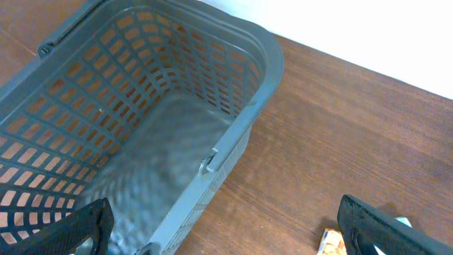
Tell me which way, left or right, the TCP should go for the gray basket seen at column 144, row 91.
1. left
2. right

1

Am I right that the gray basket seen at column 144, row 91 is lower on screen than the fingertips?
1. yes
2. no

2

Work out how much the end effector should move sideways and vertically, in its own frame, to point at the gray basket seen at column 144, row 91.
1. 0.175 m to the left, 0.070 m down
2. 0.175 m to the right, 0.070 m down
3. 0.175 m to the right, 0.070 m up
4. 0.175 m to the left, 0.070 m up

1

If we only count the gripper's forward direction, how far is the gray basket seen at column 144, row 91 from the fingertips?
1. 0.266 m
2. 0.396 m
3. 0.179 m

2

